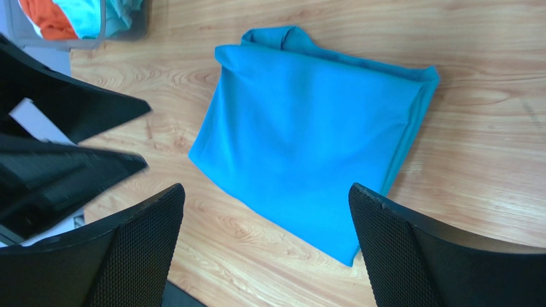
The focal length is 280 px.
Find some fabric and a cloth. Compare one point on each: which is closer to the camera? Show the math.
Fabric: at (46, 15), depth ≈ 41.3 cm
Cloth: at (317, 110), depth ≈ 27.0 cm
Compare the depths: 27.0 < 41.3
Closer: cloth
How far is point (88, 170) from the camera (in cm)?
16.6
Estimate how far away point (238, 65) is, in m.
0.308
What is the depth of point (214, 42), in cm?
37.3
